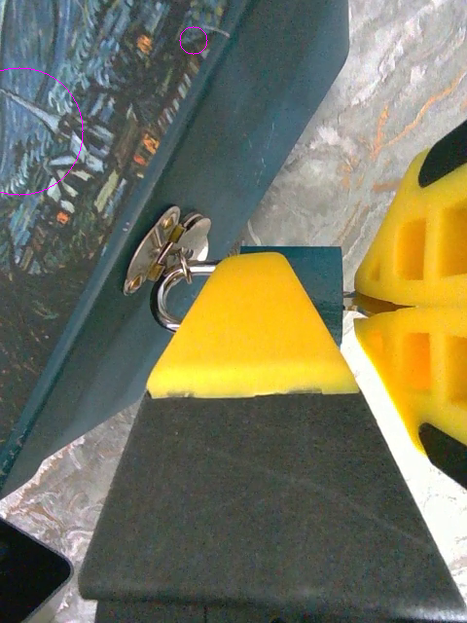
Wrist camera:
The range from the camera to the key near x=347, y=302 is ninety millimetres.
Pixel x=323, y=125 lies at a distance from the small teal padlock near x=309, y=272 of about eighty-five millimetres.
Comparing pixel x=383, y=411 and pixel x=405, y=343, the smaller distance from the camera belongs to pixel x=405, y=343.
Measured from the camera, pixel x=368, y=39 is one hundred thirty-eight millimetres away.
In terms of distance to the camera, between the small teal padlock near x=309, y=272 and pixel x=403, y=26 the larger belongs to pixel x=403, y=26.
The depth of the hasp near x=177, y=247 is ninety-eight millimetres.
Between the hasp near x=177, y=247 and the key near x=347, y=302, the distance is forty-four millimetres.
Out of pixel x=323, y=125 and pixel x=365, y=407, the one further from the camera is pixel x=323, y=125.
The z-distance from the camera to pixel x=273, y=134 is one hundred nineteen millimetres.
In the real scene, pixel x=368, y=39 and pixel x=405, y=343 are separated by one hundred twenty-six millimetres, point to point.
